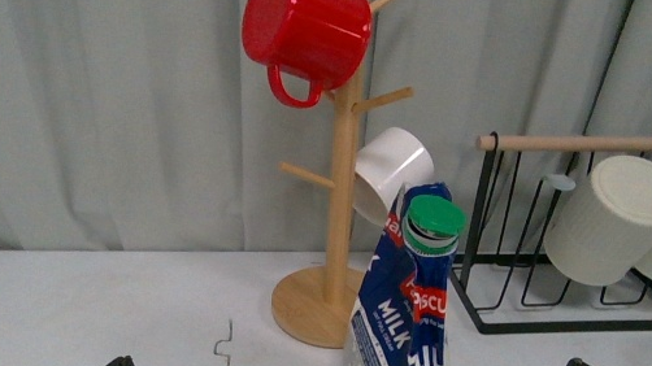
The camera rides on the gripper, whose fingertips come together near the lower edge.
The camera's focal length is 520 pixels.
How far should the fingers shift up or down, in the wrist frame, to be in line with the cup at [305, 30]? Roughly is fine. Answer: 26 millimetres up.
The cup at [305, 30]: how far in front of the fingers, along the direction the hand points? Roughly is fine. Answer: 294 millimetres.
